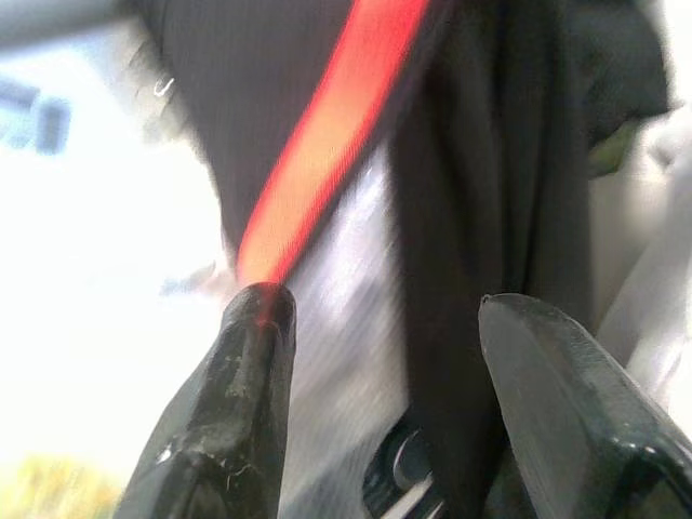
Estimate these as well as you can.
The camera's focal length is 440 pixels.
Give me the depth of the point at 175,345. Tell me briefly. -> The estimated depth of the point at 175,345 from the camera is 20.3 cm.
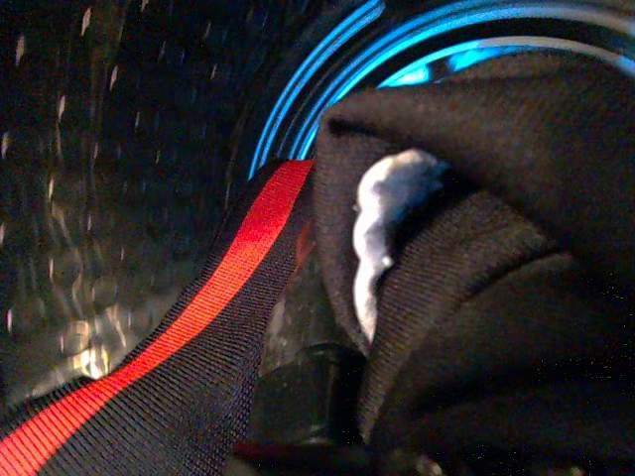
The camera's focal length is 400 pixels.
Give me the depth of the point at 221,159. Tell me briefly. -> The estimated depth of the point at 221,159 from the camera is 52.3 cm.
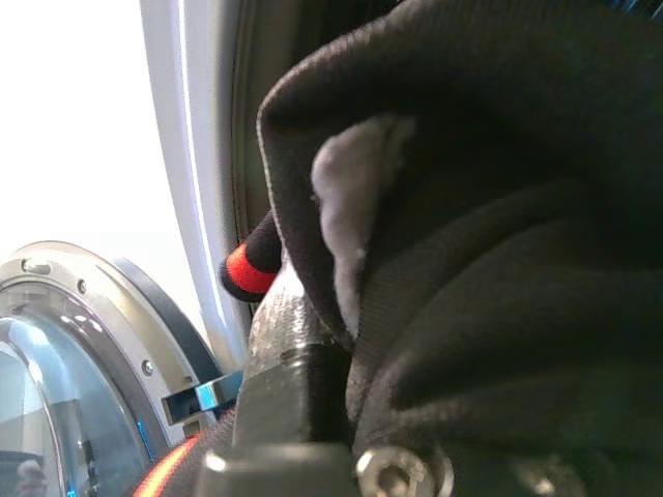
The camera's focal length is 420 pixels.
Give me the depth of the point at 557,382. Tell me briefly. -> The estimated depth of the point at 557,382 from the camera is 6.5 cm.
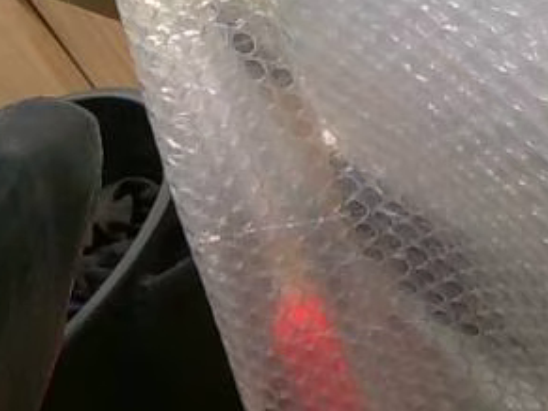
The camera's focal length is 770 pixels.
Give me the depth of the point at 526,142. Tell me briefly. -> The estimated depth of the point at 526,142 from the camera is 17.7 cm.
